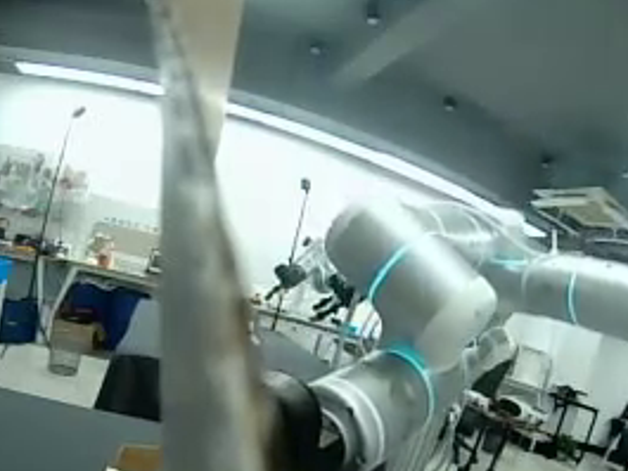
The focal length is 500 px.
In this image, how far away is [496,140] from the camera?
17.145 ft

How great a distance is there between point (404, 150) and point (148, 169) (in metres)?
2.477

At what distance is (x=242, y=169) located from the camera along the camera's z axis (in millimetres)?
4886

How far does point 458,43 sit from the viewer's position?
3696 mm

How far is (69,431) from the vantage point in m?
0.534

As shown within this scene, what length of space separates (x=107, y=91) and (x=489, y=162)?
393.6 cm

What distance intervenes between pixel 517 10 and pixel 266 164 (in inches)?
114.38

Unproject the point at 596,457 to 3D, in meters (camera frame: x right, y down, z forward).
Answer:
(3.878, 2.466, 5.315)

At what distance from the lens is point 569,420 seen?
5.142 m

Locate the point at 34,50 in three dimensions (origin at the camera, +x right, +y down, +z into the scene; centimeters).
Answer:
(-228.1, -180.7, 374.3)

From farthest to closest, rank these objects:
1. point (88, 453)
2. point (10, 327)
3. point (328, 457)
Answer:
point (10, 327), point (88, 453), point (328, 457)

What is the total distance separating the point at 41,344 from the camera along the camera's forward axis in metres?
3.617

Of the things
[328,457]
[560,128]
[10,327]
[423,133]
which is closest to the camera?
[328,457]

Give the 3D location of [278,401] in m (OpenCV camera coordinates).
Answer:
(-0.023, 0.113, 0.329)

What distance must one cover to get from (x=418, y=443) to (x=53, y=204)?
3894mm

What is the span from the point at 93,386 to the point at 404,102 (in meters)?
3.874

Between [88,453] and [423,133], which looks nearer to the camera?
[88,453]

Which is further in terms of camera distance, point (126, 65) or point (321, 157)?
point (321, 157)

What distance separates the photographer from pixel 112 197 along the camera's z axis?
4.440 m

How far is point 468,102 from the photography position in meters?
4.640

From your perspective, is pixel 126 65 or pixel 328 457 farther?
pixel 126 65

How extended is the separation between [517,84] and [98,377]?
415.1 cm

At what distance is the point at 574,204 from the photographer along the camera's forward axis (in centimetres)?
399.8
